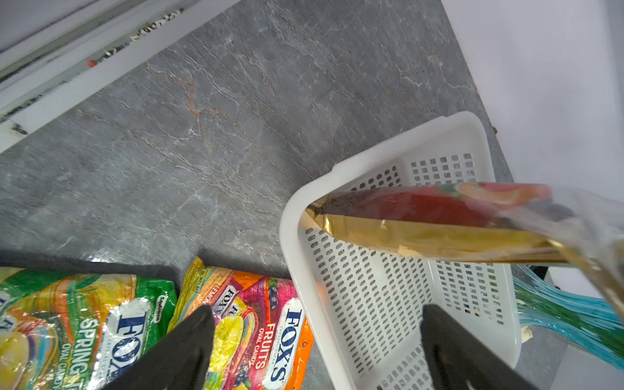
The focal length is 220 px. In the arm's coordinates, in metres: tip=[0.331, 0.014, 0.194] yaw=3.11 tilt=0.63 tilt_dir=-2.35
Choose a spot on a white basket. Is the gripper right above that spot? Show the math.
White basket: pixel (365, 291)
Spot straight below the gripper: (246, 235)
Offset right in the picture: about 0.171 m
Offset up in the picture: about -0.096 m
Picture right, in the arm's axes = (cos(yaw), sin(yaw)) = (cos(3.11), sin(3.11)) = (-1.000, 0.032)
Picture up, in the arm's axes = (-sin(yaw), cos(yaw)) = (-0.032, -1.000)
Move = offset right * picture right + offset up * picture up = 0.171 * (-1.000, 0.032) + (-0.096) * (-0.032, -1.000) = (-0.168, 0.101) m
Target = tip + move = (0.331, 0.014) + (-0.168, 0.101) = (0.163, 0.115) m
Length of the move = sqrt((-0.168)^2 + 0.101^2) = 0.196 m
Lined up (within 0.02 m)? 0.196 >= 0.02, so no
